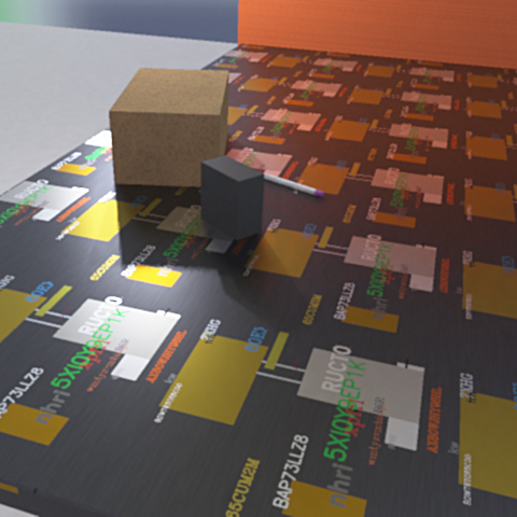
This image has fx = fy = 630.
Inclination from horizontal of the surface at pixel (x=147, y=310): 0 deg
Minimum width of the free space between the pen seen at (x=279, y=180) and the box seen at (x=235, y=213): 12.5 cm
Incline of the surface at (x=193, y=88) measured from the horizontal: 0 deg
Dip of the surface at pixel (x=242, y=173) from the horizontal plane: 1 deg
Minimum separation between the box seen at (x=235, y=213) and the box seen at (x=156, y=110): 7.8 cm
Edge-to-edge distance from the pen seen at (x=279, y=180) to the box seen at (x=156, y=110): 5.6 cm
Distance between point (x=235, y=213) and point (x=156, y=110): 22.0 cm
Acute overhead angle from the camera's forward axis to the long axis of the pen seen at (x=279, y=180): 55 deg
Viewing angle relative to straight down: 60 deg
